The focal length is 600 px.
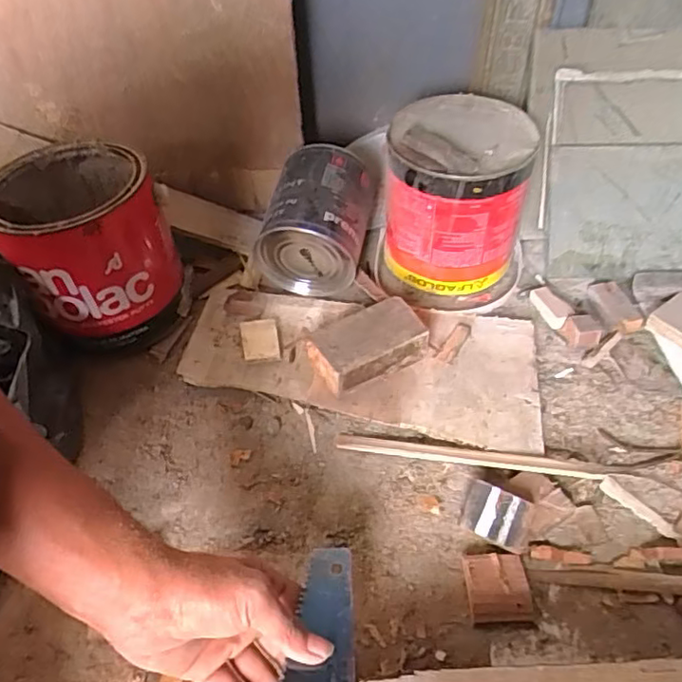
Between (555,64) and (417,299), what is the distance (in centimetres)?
29.3

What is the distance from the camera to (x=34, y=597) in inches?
17.65

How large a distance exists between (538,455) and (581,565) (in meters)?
0.094

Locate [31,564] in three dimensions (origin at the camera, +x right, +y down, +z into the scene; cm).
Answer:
(-16.3, 11.8, 31.7)

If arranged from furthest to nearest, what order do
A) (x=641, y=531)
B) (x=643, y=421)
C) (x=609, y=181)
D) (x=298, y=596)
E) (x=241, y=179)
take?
(x=241, y=179), (x=609, y=181), (x=643, y=421), (x=641, y=531), (x=298, y=596)

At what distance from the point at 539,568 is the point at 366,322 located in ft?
0.849

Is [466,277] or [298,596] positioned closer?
[298,596]

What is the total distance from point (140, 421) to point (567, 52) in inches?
22.99

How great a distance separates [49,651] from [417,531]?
0.281m

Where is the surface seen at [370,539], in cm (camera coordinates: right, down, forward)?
(2.4, 15.9, 48.1)

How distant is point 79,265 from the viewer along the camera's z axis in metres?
0.526

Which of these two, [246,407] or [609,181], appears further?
[609,181]

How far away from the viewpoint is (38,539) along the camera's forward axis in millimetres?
313

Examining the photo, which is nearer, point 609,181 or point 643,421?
point 643,421

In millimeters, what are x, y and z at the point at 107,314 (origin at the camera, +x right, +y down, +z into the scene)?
(-221, -25, 569)

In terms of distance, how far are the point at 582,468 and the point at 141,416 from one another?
0.398 metres

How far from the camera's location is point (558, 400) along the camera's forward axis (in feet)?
1.884

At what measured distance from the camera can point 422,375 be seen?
58.4 centimetres

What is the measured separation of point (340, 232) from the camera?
60.3 centimetres

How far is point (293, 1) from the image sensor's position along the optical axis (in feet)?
2.000

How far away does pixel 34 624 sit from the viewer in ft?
1.418

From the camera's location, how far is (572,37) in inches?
25.20

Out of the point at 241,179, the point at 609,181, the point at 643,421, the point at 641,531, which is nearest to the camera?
the point at 641,531
